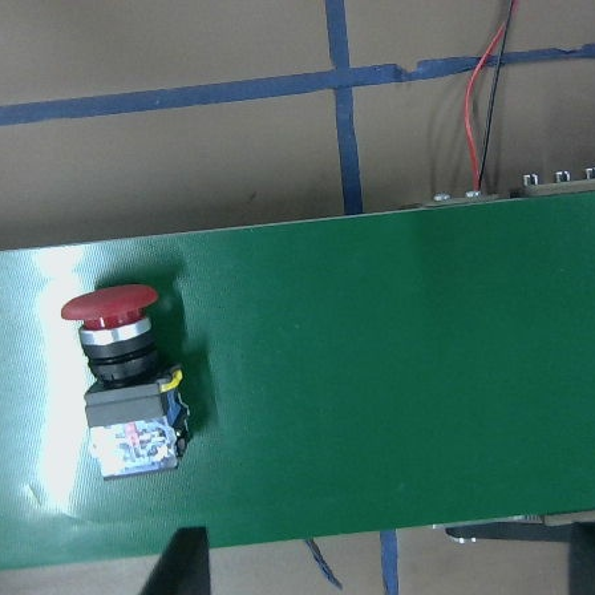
Measure the sideways offset of the red-capped button from the jaws.
[a] 110 mm right
[b] 110 mm left
b
How far does the TCP still need to travel forward to reach the level of the red-capped button?
[a] 48 mm
[b] 104 mm
b
Tell me the up/down offset of the red-capped button relative to the end effector's line of sight in the wrist image.
[a] 51 mm down
[b] 51 mm up
b
